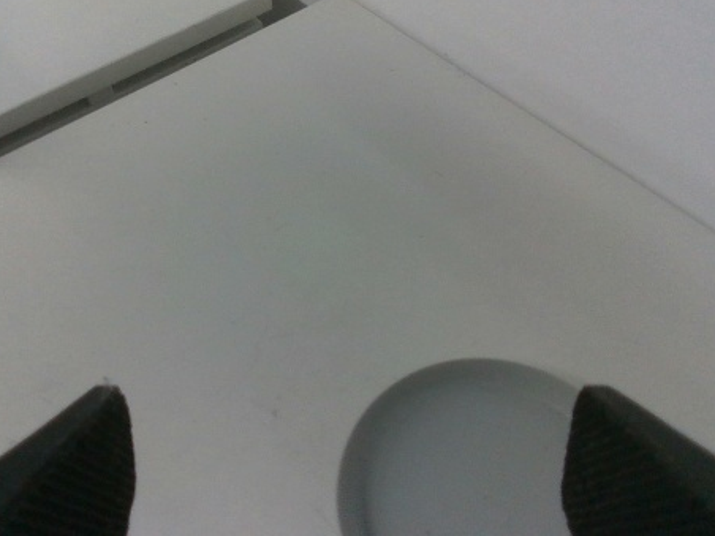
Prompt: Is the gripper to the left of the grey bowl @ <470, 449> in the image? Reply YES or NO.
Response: YES

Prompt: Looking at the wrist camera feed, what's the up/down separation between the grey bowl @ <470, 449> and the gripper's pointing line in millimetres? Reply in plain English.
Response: Estimate: 206mm down.

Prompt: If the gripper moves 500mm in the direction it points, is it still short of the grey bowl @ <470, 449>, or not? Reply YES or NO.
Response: NO

